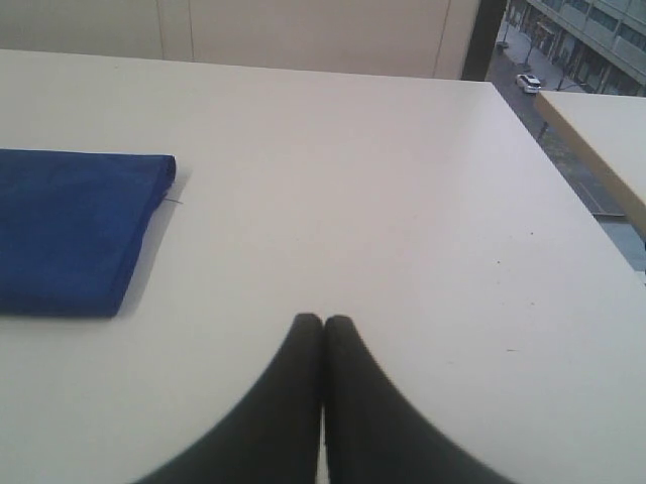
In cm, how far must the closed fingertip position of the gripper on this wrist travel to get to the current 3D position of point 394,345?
21.2

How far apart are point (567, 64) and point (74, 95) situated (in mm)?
2995

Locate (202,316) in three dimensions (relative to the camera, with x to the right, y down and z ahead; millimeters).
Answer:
(-79, 63, 328)

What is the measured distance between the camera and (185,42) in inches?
42.45

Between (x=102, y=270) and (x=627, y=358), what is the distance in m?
0.35

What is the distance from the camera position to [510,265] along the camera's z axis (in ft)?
1.28

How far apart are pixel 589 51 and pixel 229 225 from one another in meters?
3.00

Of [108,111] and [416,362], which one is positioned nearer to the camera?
[416,362]

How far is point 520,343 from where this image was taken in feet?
1.08

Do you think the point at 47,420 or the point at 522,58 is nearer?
the point at 47,420

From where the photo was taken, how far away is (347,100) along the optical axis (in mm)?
632

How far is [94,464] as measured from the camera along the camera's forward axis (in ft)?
0.81

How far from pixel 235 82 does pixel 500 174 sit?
354 mm

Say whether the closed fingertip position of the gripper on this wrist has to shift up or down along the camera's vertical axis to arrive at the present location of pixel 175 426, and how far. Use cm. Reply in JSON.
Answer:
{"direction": "down", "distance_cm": 7.7}

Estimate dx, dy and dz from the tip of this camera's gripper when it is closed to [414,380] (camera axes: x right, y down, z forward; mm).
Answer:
(56, 64, 180)

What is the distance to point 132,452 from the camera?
0.25m

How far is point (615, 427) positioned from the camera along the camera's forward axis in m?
0.28

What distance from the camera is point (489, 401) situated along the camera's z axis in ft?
0.96

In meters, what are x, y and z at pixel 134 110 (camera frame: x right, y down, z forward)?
(-0.211, -0.124, 0.563)

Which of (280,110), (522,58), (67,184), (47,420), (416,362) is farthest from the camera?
(522,58)

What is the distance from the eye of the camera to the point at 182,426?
26.7 centimetres

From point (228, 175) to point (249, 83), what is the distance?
0.23m

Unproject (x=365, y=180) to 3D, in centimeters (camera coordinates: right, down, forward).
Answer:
(4.2, -3.8, 47.8)

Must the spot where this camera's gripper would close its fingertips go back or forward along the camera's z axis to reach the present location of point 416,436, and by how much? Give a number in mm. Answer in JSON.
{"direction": "back", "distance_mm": 50}

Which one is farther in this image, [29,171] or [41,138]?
[41,138]

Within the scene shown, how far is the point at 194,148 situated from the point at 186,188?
7.2 centimetres

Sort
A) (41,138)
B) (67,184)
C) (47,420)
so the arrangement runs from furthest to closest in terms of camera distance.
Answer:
1. (41,138)
2. (67,184)
3. (47,420)
